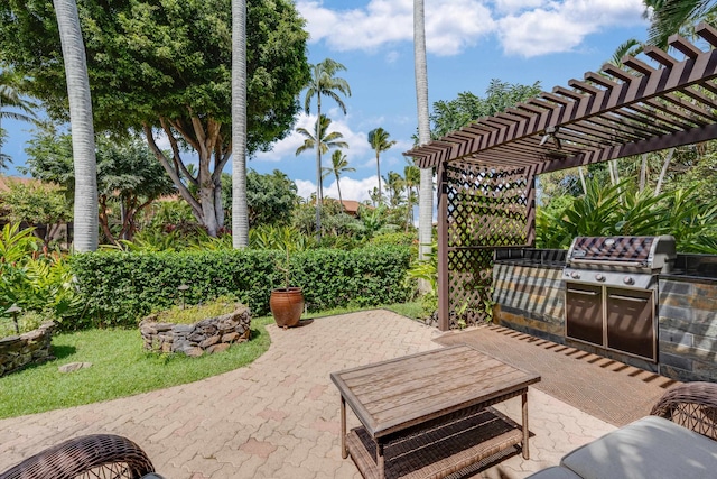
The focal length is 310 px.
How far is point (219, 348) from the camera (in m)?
4.602
